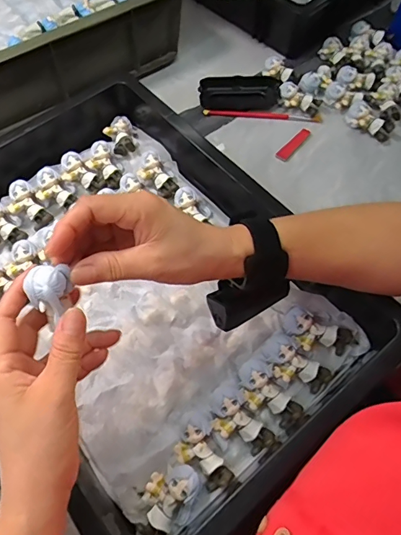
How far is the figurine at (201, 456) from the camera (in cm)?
36.0
